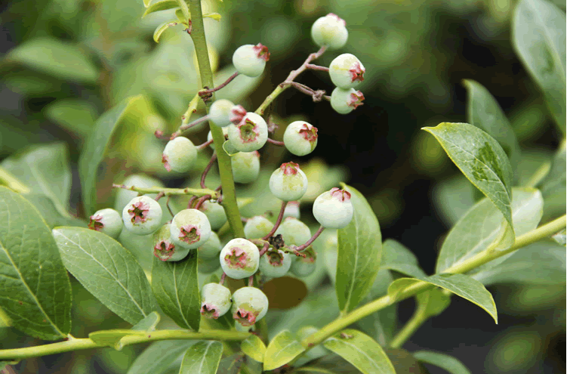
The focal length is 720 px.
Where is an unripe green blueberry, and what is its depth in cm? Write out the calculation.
Location: (190, 229)
Edge pixels: (173, 241), (206, 217)
Apparent size = √((206 − 173)² + (241 − 217)²) = 41 px
True size ≈ 1.0 cm
Distance from the camera = focal length × true size ÷ apparent size = 720 × 1.0 ÷ 41 = 17.6 cm
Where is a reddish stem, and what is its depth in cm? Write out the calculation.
Location: (277, 221)
Edge pixels: (266, 239), (287, 202)
Apparent size = √((287 − 266)² + (239 − 202)²) = 43 px
True size ≈ 1.1 cm
Distance from the camera = focal length × true size ÷ apparent size = 720 × 1.1 ÷ 43 = 18.4 cm
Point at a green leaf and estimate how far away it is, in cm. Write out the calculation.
Location: (358, 253)
Edge pixels: (347, 312), (362, 196)
Apparent size = √((362 − 347)² + (312 − 196)²) = 117 px
True size ≈ 3.6 cm
Distance from the camera = focal length × true size ÷ apparent size = 720 × 3.6 ÷ 117 = 22.2 cm
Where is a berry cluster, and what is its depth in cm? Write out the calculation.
Location: (245, 168)
Edge pixels: (202, 313), (343, 20)
Apparent size = √((343 − 202)² + (313 − 20)²) = 325 px
True size ≈ 8.6 cm
Distance from the camera = focal length × true size ÷ apparent size = 720 × 8.6 ÷ 325 = 19.1 cm
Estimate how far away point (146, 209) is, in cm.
18.9
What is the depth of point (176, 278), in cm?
19.9
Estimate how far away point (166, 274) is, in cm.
20.0
